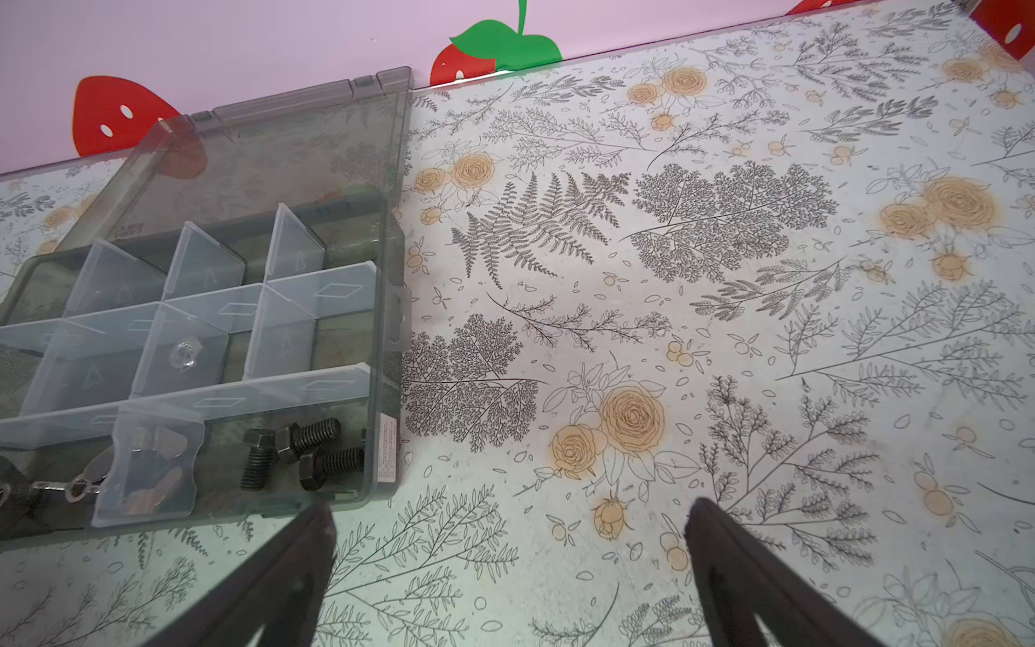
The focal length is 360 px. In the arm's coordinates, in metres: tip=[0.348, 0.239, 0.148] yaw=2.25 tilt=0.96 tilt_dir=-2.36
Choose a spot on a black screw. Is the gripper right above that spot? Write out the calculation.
Black screw: at (296, 439)
Spot straight below the gripper: (543, 520)
Gap right in the image ≈ -0.152 m
Gap up in the image ≈ 0.044 m
Image right, in the arm's axes = (cos(yaw), sin(yaw)) = (cos(2.25), sin(2.25)) = (-0.628, 0.778)
Image up, in the arm's axes = (-sin(yaw), cos(yaw)) = (-0.778, -0.628)
Move = gap right * image right + gap up * image up = -0.152 * (-0.628, 0.778) + 0.044 * (-0.778, -0.628) = (0.061, -0.146) m
New position = tip + move = (0.348, 0.239) + (0.061, -0.146) = (0.409, 0.093) m
Distance to move = sqrt(0.061^2 + (-0.146)^2) = 0.158 m
Lined up (within 0.02 m)? 0.158 >= 0.02, so no
